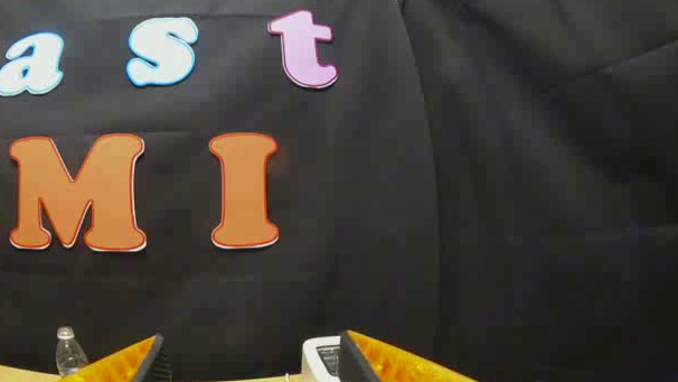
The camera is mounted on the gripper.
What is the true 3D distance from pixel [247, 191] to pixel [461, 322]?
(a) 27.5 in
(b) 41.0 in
(a)
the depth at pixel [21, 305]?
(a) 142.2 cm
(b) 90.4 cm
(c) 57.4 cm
(c)
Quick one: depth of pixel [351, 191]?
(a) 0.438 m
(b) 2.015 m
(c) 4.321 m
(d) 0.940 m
(d)
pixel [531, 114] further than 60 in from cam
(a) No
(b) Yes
(a)
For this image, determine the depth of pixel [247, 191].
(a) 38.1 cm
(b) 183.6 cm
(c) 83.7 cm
(c)
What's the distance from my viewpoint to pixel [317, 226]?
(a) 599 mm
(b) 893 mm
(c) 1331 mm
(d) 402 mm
(b)
